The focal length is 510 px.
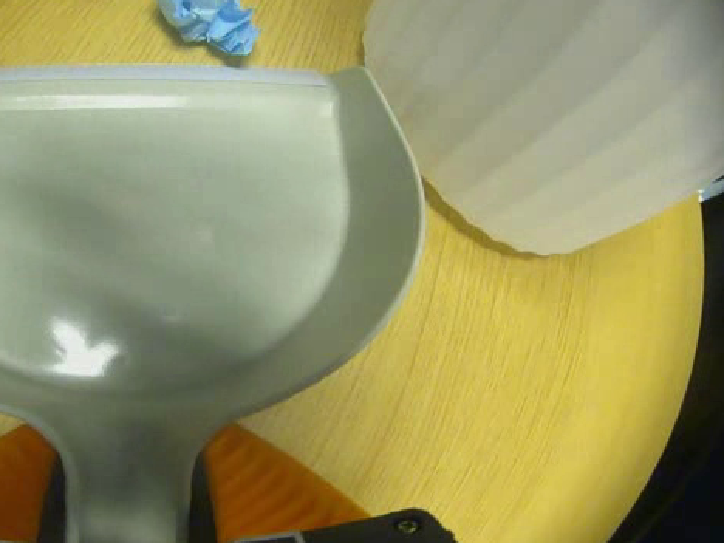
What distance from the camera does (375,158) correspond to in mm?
180

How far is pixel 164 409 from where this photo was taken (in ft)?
0.42

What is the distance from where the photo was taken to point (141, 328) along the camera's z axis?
0.15 metres

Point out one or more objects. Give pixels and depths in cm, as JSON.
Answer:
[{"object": "dustpan", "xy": [119, 215], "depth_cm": 15.3}]

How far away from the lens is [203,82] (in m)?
0.17

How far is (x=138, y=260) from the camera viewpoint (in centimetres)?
15.2

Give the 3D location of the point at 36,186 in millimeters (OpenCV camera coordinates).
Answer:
(-106, -33, 142)

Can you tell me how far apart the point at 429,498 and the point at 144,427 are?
7.09 inches

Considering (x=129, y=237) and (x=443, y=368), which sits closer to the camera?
(x=129, y=237)

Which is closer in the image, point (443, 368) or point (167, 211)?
point (167, 211)

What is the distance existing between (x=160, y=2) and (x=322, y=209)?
0.540 feet

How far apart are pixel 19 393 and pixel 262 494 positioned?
74mm

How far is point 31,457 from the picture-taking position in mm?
95

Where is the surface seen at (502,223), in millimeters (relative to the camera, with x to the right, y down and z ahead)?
(74, -25, 255)

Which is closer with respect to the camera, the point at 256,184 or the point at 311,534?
the point at 311,534

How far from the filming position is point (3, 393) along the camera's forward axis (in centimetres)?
10.8

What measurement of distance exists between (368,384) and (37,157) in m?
0.18

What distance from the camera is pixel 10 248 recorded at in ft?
0.44
